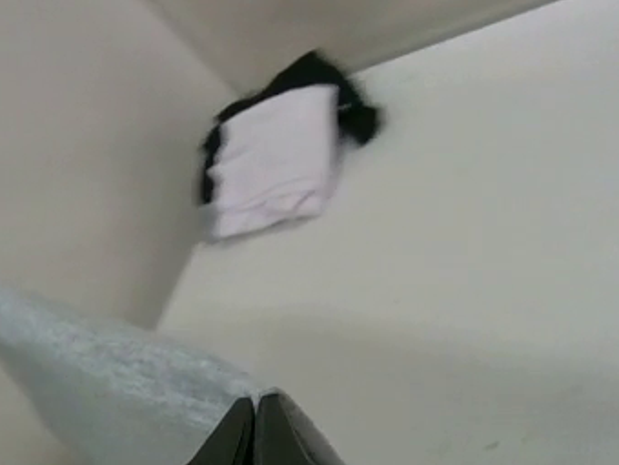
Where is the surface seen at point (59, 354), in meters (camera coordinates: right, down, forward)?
(-0.078, 0.038, 0.217)

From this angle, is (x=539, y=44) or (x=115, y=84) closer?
(x=539, y=44)

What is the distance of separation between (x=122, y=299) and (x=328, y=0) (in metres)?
0.469

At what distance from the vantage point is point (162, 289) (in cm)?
99.8

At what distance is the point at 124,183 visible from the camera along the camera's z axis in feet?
3.186

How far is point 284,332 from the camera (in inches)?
29.59

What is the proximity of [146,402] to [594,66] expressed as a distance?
605 millimetres

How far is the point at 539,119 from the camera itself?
69.0 centimetres

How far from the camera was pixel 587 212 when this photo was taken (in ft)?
1.938

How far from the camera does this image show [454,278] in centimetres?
64.1

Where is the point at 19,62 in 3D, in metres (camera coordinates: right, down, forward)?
(-0.351, -0.203, 0.878)

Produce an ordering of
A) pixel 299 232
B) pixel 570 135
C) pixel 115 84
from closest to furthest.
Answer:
pixel 570 135, pixel 299 232, pixel 115 84

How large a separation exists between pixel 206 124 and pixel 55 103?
0.777ft

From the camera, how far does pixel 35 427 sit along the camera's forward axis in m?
0.858

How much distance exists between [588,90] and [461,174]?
0.436ft

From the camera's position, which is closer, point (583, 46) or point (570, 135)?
point (570, 135)

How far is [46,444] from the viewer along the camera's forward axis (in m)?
0.866

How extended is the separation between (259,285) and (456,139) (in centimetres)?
27.1

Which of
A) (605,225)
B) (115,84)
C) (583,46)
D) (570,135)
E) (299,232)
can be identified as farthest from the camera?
(115,84)

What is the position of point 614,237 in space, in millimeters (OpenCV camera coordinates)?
(233, 5, 559)

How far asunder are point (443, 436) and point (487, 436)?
38mm

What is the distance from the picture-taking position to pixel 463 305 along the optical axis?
0.616 metres

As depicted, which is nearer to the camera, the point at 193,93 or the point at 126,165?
the point at 126,165
